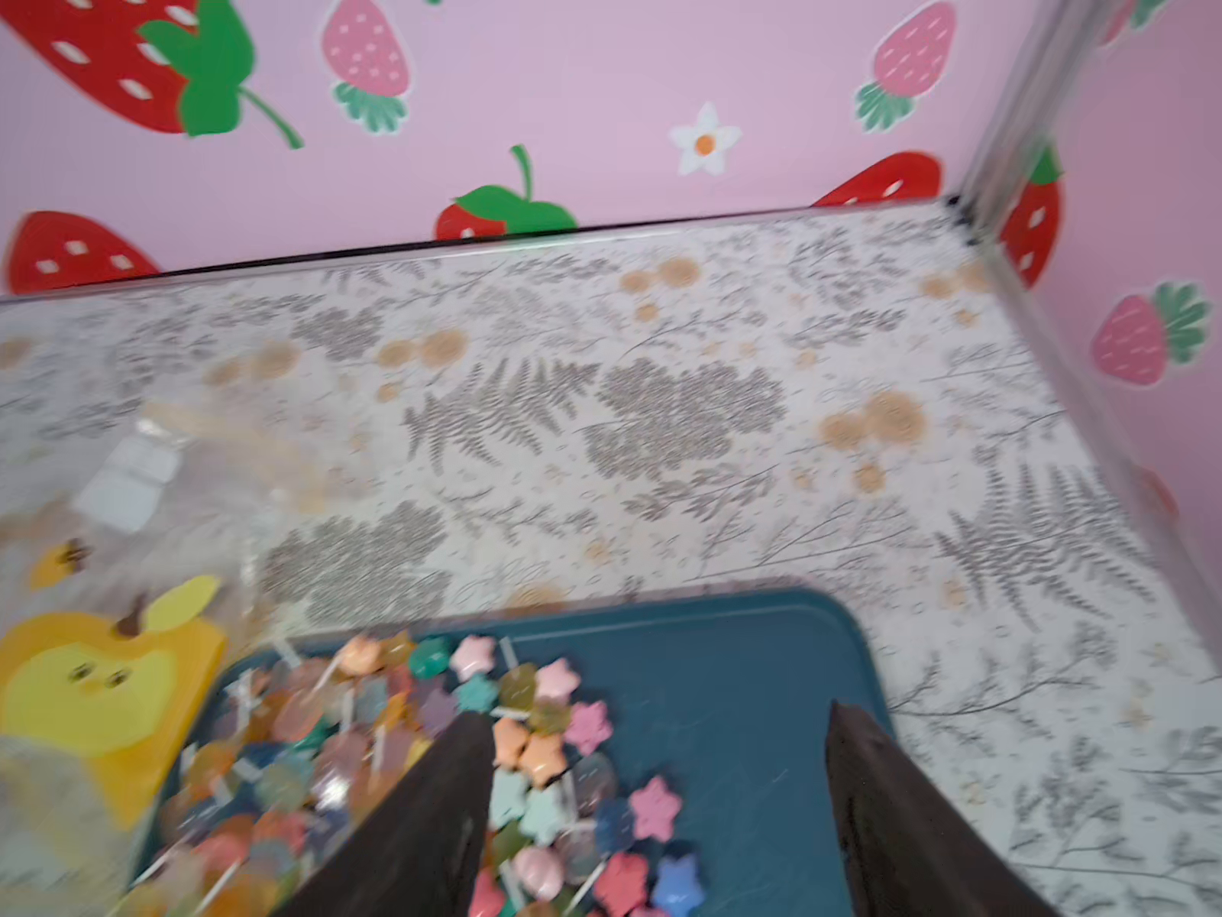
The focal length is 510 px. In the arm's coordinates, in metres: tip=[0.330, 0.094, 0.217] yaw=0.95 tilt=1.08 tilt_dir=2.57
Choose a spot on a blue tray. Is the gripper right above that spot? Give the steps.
Blue tray: at (719, 676)
Going straight down, the gripper lands at: (697, 802)
Gap right in the picture ≈ 0.014 m
Gap up in the picture ≈ 0.056 m
Picture right, in the arm's axes = (cos(yaw), sin(yaw)) = (cos(0.95), sin(0.95)) = (0.582, 0.813)
Picture up, in the arm's axes = (-sin(yaw), cos(yaw)) = (-0.813, 0.582)
Move = gap right × picture right + gap up × picture up = 0.014 × (0.582, 0.813) + 0.056 × (-0.813, 0.582) = (-0.037, 0.044) m
Goal = tip + move = (0.330, 0.094) + (-0.037, 0.044) = (0.293, 0.138) m
Length of the move = √((-0.037)² + 0.044²) = 0.057 m
Lined up (within 0.02 m)? 0.057 ≥ 0.02, so no
